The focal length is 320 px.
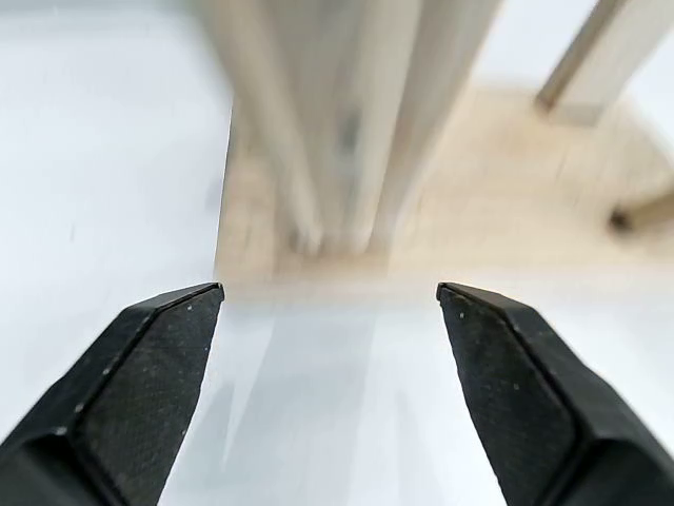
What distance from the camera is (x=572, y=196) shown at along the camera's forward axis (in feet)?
0.535

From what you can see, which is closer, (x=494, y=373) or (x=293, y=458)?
(x=494, y=373)

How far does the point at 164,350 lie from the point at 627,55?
0.256 m

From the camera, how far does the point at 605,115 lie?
0.646ft

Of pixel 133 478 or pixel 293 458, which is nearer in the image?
pixel 133 478

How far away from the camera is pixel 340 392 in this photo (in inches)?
4.89

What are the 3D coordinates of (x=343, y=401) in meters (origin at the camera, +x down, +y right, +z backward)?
(0.049, 0.004, -0.123)

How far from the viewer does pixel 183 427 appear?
76mm

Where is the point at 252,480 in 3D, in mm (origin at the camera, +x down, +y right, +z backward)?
(71, -28, -111)

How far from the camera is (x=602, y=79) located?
7.11 inches

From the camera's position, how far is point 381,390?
12.4cm

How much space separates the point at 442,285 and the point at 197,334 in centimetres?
7.4

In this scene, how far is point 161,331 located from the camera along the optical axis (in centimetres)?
6.9

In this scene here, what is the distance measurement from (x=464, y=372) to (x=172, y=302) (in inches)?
3.00

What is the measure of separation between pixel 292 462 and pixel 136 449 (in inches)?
2.63

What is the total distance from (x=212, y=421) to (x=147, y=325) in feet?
0.224

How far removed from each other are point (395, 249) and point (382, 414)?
0.217 ft

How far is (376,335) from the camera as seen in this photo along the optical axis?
0.131 m

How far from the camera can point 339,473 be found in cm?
11.3

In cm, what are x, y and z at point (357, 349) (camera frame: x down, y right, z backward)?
(3.1, 1.0, -13.0)
